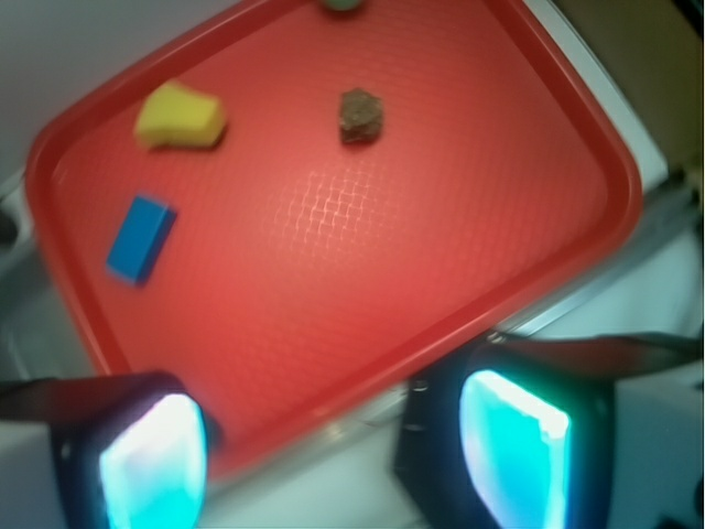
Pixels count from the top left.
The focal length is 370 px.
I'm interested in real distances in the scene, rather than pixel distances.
1. How much is the distance from the point at (x=529, y=239) to the point at (x=468, y=151)? Reply in plain English.
7.4 centimetres or so.
2. What's the camera's distance to the point at (x=247, y=135)? Reply in plain English.
Looks like 26.0 centimetres.
3. 50 centimetres: is the point at (x=118, y=279) farther than that from the camera? Reply YES or NO.
NO
